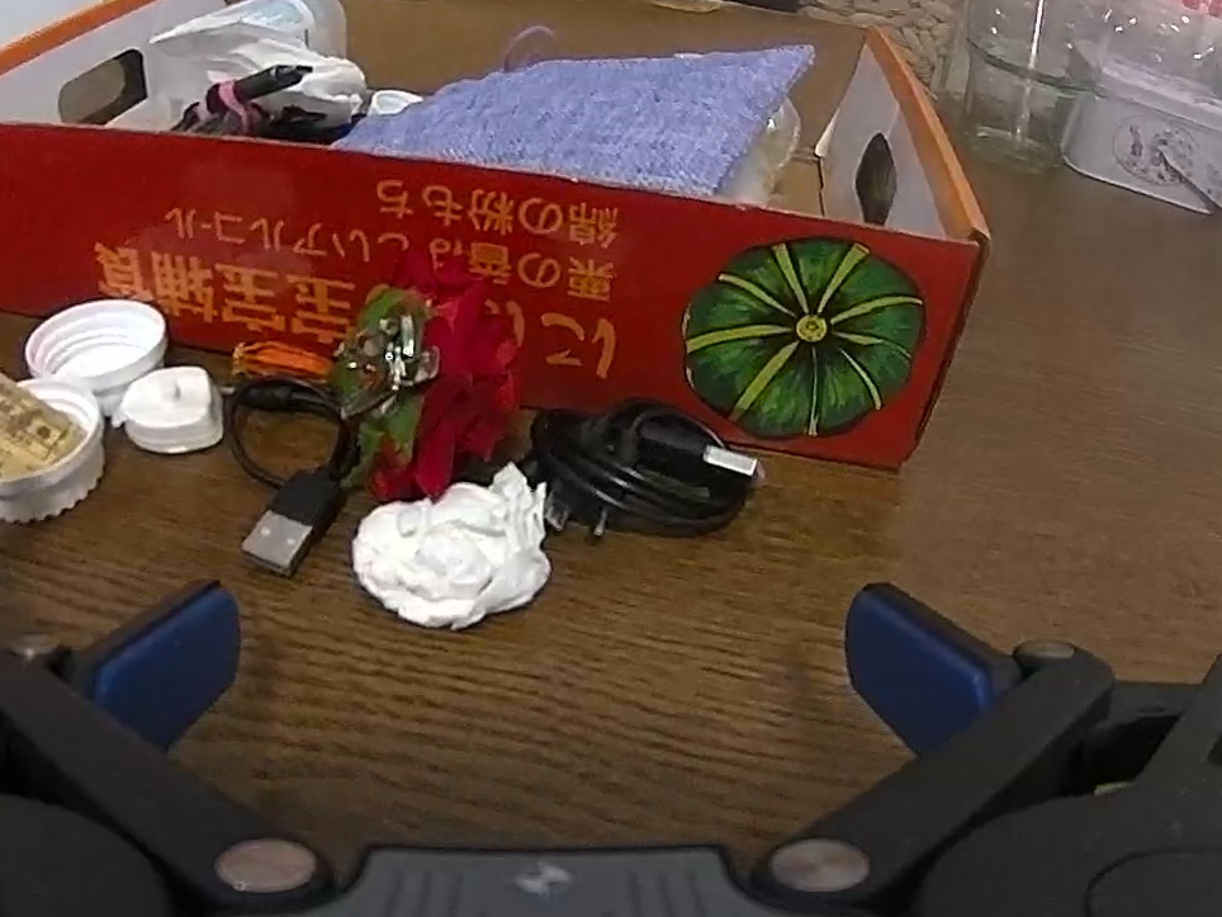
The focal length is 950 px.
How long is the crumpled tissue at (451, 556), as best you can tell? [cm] 4.1
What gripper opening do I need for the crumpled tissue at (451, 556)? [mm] 27
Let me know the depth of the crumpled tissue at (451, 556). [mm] 190
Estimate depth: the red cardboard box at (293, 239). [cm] 23.7
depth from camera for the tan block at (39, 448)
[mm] 203
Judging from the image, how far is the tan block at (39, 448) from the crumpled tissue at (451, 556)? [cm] 10.5
